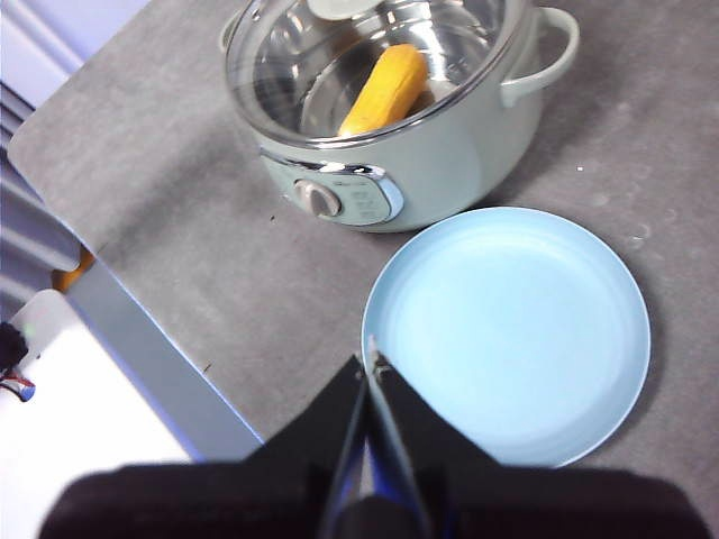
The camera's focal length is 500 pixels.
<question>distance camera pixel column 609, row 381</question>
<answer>From the viewpoint of this photo, pixel column 609, row 381 is 34 centimeters away.</answer>
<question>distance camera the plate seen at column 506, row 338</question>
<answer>From the viewpoint of this photo, the plate seen at column 506, row 338 is 38 centimeters away.</answer>
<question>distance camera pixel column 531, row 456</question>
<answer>From the viewpoint of this photo, pixel column 531, row 456 is 33 centimeters away.</answer>
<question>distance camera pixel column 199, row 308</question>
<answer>From the viewpoint of this photo, pixel column 199, row 308 is 49 centimeters away.</answer>
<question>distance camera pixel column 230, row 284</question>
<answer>From the viewpoint of this photo, pixel column 230, row 284 is 49 centimeters away.</answer>
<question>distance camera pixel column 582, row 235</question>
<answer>From the viewpoint of this photo, pixel column 582, row 235 is 38 centimeters away.</answer>
